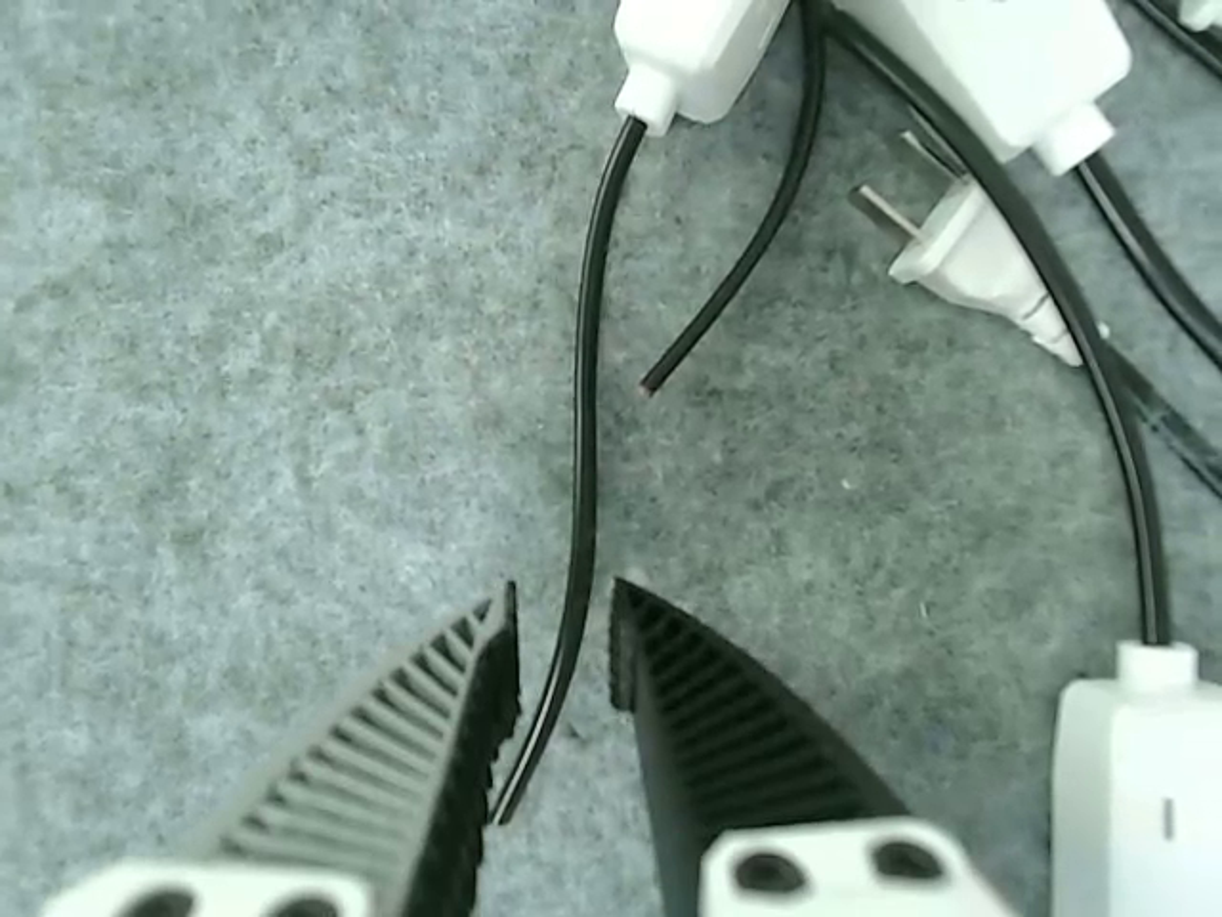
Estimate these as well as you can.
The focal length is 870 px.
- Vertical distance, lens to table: 15.2 centimeters
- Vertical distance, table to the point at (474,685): 4.9 centimeters
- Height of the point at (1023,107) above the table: 1.7 centimeters
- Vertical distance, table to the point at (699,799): 6.3 centimeters
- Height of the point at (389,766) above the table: 6.2 centimeters
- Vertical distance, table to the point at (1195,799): 2.1 centimeters
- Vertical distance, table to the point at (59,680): 0.0 centimeters
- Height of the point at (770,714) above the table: 5.0 centimeters
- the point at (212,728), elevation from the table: 0.0 centimeters
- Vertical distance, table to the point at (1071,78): 1.8 centimeters
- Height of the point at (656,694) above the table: 4.4 centimeters
